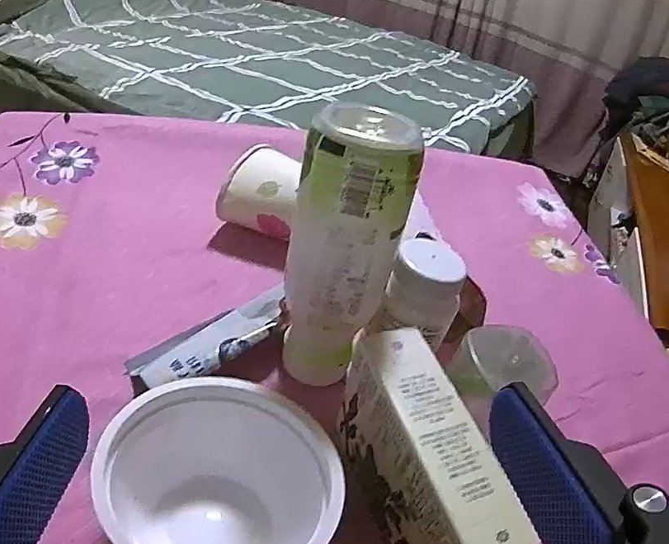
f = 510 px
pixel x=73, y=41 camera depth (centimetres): 136.2
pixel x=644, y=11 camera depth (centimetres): 228.1
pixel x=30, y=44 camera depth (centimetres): 129.8
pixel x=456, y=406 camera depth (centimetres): 20.2
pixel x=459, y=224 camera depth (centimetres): 47.5
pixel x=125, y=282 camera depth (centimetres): 31.8
